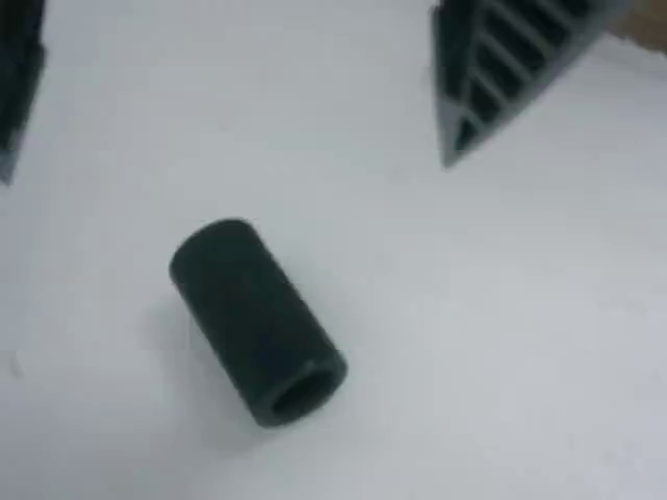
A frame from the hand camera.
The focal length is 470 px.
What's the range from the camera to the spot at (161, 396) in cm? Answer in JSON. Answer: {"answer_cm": 21.9}
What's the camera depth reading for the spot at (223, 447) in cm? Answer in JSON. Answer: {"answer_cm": 22.4}
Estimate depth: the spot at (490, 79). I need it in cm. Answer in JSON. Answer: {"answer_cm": 6.4}
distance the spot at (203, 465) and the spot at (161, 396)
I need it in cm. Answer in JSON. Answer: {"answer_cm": 4.0}
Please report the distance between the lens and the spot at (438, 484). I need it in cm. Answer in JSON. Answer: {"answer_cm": 24.4}
